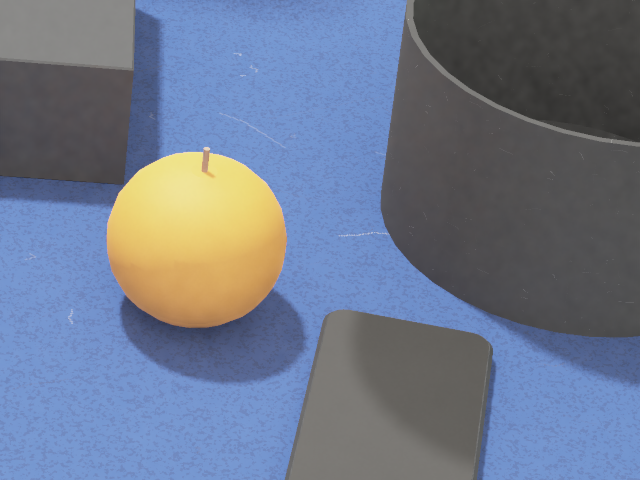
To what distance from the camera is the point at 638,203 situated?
85.8 centimetres

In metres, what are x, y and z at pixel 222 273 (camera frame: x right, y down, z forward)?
(-0.037, 0.013, 0.831)

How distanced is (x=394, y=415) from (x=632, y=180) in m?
0.132

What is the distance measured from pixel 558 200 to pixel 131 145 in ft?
0.697

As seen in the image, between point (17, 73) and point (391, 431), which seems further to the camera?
point (17, 73)

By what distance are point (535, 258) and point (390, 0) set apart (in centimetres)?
27.4

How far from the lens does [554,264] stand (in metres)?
0.878

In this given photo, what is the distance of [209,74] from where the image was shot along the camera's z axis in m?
1.032

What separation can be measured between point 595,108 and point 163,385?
0.289 meters

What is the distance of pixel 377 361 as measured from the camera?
0.853m

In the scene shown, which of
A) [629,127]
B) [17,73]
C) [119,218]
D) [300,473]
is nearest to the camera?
[300,473]

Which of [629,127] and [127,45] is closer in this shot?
[127,45]

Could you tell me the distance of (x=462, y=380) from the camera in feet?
2.787

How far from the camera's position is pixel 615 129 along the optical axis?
1023 mm

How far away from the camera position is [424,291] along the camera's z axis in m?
0.909

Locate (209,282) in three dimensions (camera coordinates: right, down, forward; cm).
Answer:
(-4.2, 1.6, 83.2)

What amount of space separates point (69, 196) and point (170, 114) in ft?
0.277

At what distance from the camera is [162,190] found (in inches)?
32.92

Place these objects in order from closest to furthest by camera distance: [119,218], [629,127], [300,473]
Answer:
[300,473] < [119,218] < [629,127]

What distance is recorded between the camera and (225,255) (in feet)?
2.723

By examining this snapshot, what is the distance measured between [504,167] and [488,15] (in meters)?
0.142

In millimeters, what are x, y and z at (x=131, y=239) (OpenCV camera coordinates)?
(-72, 0, 836)

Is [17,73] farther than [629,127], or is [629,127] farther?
[629,127]
